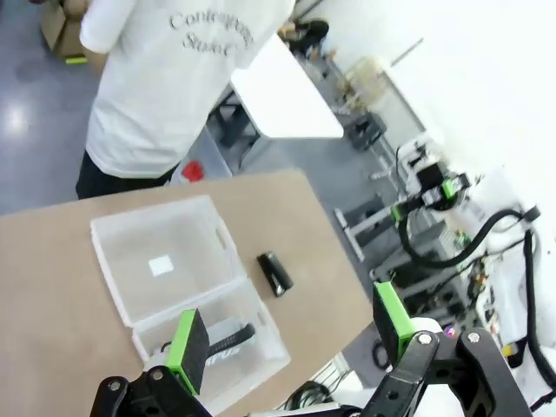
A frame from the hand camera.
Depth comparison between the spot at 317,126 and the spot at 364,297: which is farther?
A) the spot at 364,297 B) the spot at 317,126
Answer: B)
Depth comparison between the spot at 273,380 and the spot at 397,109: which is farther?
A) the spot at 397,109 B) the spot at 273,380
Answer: A)
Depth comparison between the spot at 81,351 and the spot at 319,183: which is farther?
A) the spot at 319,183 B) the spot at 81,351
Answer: A)
